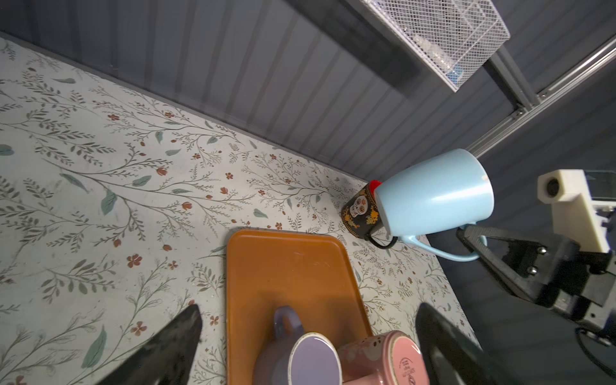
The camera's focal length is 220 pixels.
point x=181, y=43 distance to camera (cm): 43.0
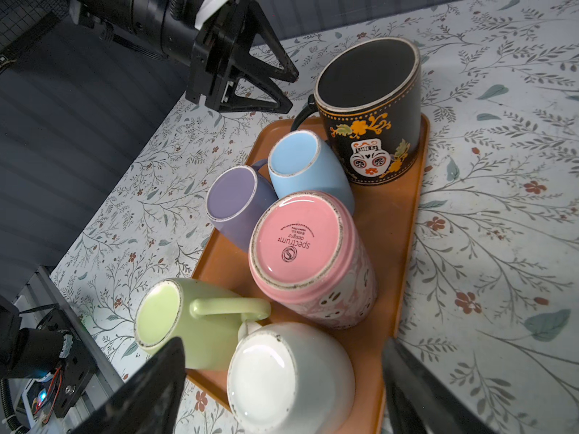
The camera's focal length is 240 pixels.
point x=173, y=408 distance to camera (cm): 8.1
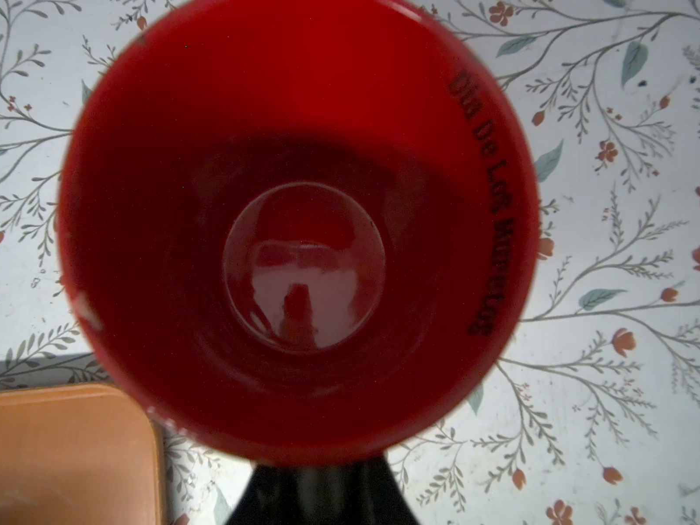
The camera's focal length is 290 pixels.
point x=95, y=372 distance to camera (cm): 15.8
